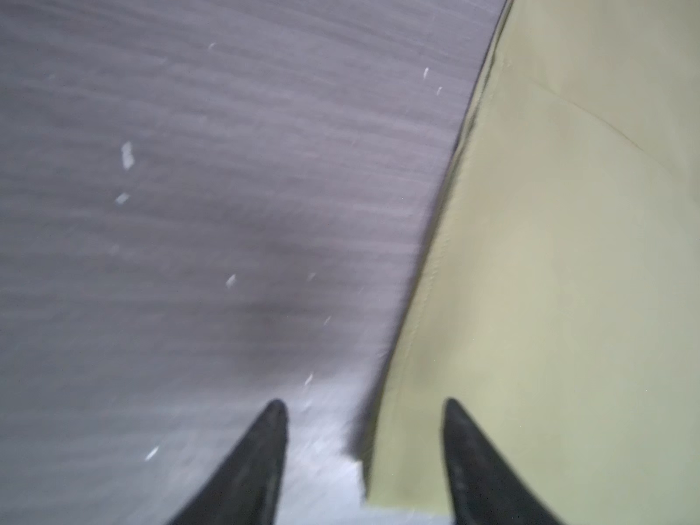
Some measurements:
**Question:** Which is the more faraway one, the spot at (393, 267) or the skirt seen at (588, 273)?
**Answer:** skirt seen at (588, 273)

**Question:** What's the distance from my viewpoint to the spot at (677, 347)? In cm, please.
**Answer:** 21.3

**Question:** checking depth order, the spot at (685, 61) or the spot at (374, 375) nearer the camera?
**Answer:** spot at (374, 375)

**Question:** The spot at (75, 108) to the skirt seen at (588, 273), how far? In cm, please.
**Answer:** 29.5

